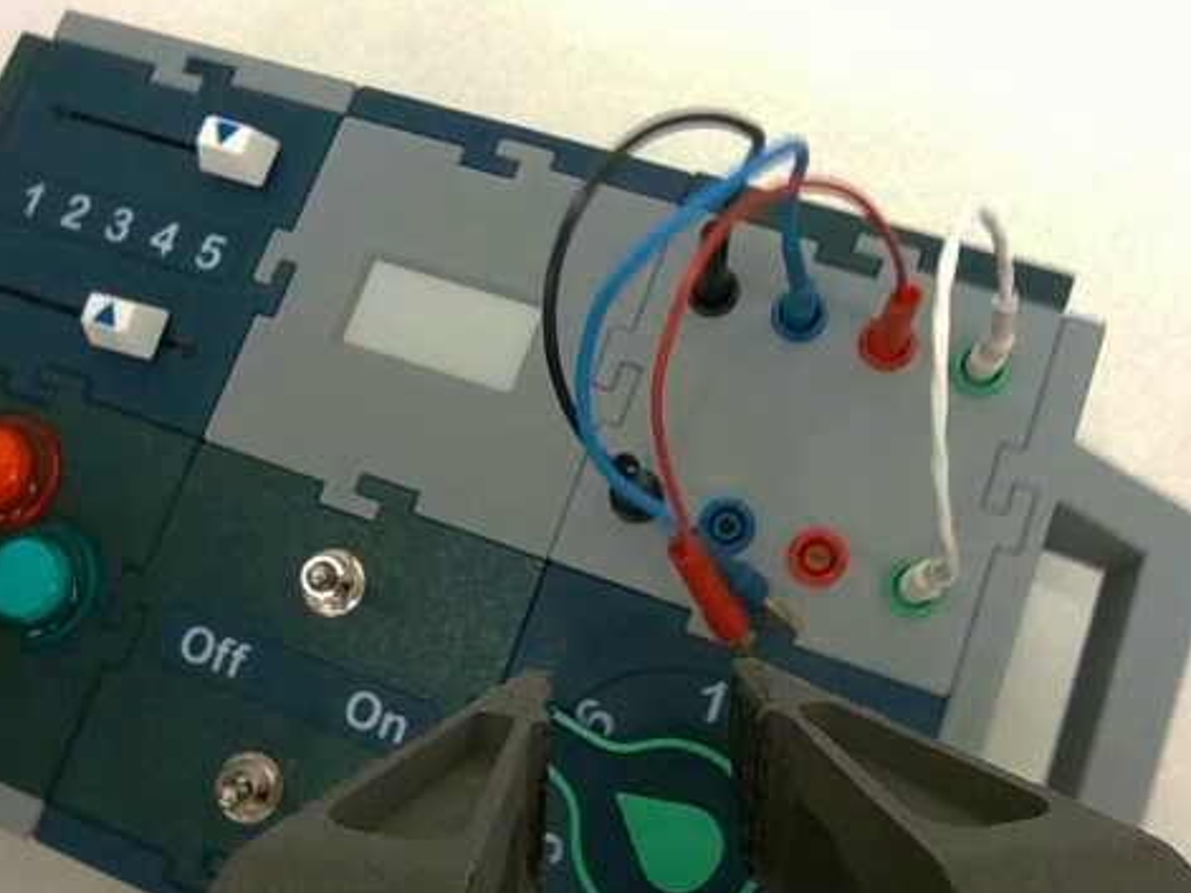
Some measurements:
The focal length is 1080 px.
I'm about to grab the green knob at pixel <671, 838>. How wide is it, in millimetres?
20 mm
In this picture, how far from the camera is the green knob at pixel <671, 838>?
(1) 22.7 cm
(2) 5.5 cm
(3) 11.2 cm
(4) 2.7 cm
1
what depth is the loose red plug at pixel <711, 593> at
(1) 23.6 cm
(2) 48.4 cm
1
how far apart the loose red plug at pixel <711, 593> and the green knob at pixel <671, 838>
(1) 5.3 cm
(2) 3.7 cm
1
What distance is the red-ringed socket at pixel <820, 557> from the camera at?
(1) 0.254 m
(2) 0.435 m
1
